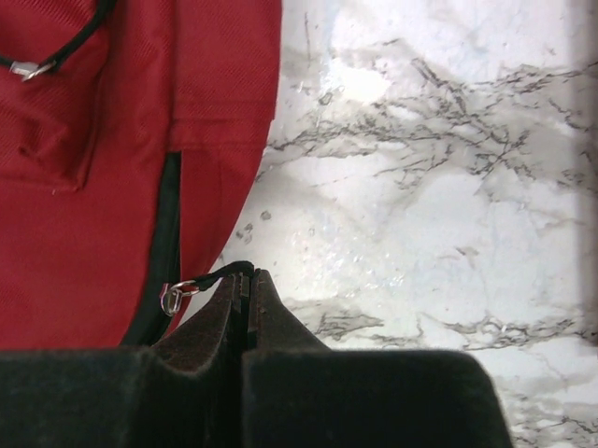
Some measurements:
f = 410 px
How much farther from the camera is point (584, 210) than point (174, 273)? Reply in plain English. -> Point (584, 210) is farther by 70 millimetres.
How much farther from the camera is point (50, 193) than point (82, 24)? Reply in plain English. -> Point (50, 193) is farther by 25 millimetres.
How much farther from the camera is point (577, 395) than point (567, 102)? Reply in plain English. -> Point (577, 395) is farther by 53 millimetres.
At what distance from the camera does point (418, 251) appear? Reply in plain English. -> Somewhere near 250 millimetres.
